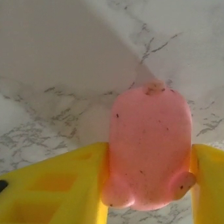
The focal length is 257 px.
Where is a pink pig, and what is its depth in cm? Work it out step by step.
Pixel: (150, 141)
Edge pixels: (147, 210), (158, 81)
Span in the image = sqrt((158 - 147)^2 + (210 - 81)^2) = 129 px
Actual span: about 4.2 cm
Depth = focal length * actual span / span in the image = 257 * 4.2 / 129 = 8.4 cm
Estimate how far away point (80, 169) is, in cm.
7.0
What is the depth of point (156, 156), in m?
0.081
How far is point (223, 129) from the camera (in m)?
0.107
